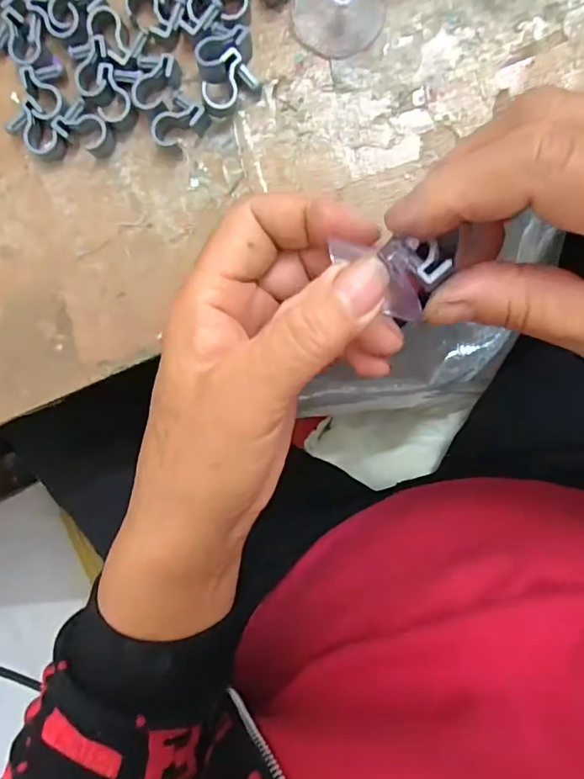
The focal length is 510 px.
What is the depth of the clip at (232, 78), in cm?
22.3
